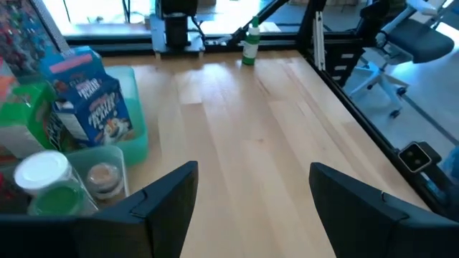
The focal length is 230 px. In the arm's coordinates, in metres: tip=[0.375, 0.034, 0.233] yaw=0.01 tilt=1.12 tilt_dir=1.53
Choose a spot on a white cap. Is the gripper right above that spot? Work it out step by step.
White cap: pixel (44, 169)
Spot straight below the gripper: below the picture
Gap right in the picture ≈ -0.189 m
Gap up in the picture ≈ 0.071 m
Picture right, in the arm's axes = (cos(yaw), sin(yaw)) = (cos(0.01), sin(0.01)) = (1.000, 0.010)
Picture up, in the arm's axes = (-sin(yaw), cos(yaw)) = (-0.010, 1.000)
Move = gap right * picture right + gap up * picture up = -0.189 * (1.000, 0.010) + 0.071 * (-0.010, 1.000) = (-0.190, 0.069) m
New position = tip + move = (0.375, 0.034) + (-0.190, 0.069) = (0.185, 0.103) m
Length of the move = sqrt((-0.190)^2 + 0.069^2) = 0.202 m
Lined up (within 0.02 m)? 0.202 >= 0.02, so no
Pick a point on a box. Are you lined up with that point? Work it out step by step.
Box: pixel (90, 108)
Spot straight below the gripper: below the picture
Gap right in the picture ≈ -0.179 m
Gap up in the picture ≈ 0.161 m
Picture right, in the arm's axes = (cos(yaw), sin(yaw)) = (cos(0.01), sin(0.01)) = (1.000, 0.010)
Picture up, in the arm's axes = (-sin(yaw), cos(yaw)) = (-0.010, 1.000)
Move = gap right * picture right + gap up * picture up = -0.179 * (1.000, 0.010) + 0.161 * (-0.010, 1.000) = (-0.181, 0.159) m
New position = tip + move = (0.375, 0.034) + (-0.181, 0.159) = (0.194, 0.193) m
Length of the move = sqrt((-0.181)^2 + 0.159^2) = 0.241 m
Lined up (within 0.02 m)? 0.241 >= 0.02, so no
